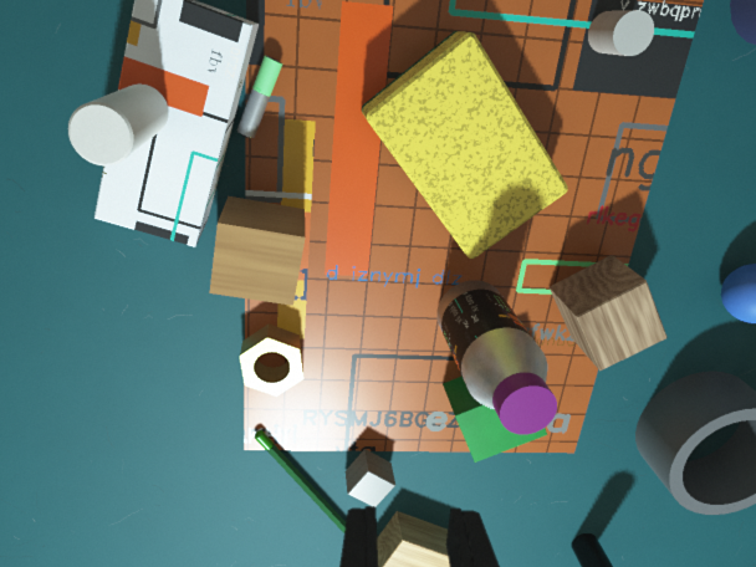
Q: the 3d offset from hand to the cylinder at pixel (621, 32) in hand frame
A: 13.1 cm right / 5.7 cm up / 27.9 cm forward
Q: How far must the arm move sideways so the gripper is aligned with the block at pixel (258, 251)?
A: 6.1 cm left
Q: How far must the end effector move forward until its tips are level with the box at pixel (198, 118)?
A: 24.2 cm
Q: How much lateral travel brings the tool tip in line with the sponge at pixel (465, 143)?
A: 5.2 cm right
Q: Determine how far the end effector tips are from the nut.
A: 32.7 cm
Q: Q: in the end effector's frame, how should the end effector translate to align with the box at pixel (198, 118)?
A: 8.6 cm left / 1.9 cm up
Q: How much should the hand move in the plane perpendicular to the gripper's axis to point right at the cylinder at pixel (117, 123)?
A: 9.9 cm left / 2.9 cm up
